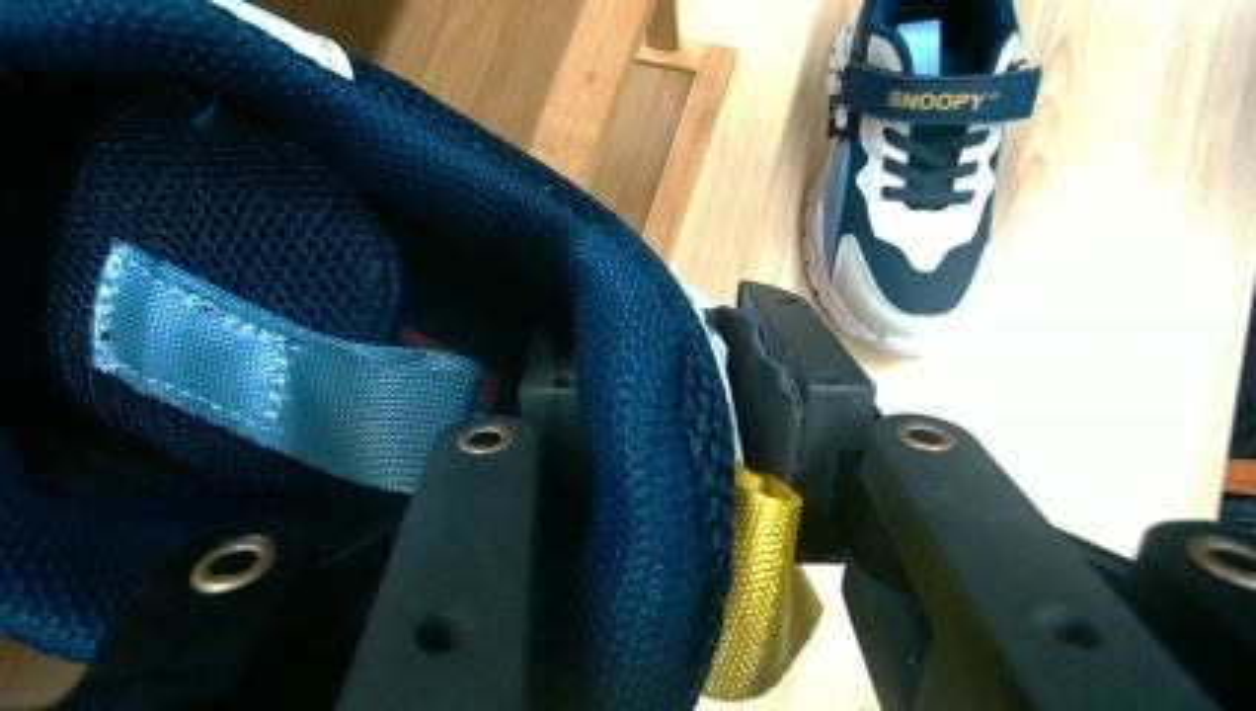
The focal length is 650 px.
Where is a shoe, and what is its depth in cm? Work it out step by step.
Pixel: (931, 134)
Edge pixels: (830, 158), (994, 184)
Size in pixels = sqrt((994 - 830)^2 + (184 - 158)^2) = 166 px
Actual size ≈ 8.0 cm
Distance from the camera = focal length * actual size / size in pixels = 650 * 8.0 / 166 = 31.3 cm
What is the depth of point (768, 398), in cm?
9.1
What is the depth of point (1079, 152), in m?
0.371
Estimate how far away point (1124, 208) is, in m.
0.361
